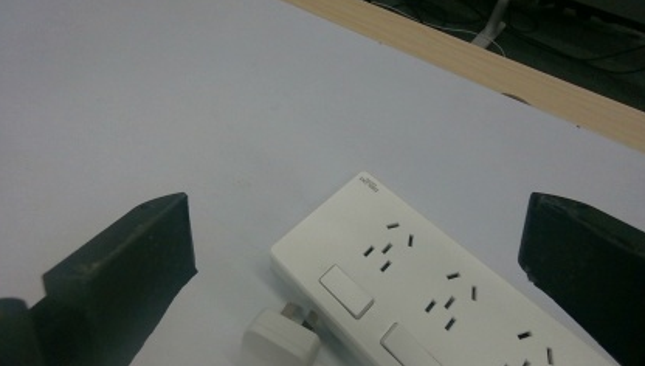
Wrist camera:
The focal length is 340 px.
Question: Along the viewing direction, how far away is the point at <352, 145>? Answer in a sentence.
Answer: In this image, the depth of the point at <352, 145> is roughly 274 mm.

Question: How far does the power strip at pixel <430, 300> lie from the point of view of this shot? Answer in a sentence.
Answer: The camera is separated from the power strip at pixel <430, 300> by 181 mm.

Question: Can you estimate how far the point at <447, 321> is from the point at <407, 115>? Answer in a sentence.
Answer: Between the point at <407, 115> and the point at <447, 321>, the distance is 178 mm.

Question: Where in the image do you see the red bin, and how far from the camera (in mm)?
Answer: I can't find the red bin in this picture.

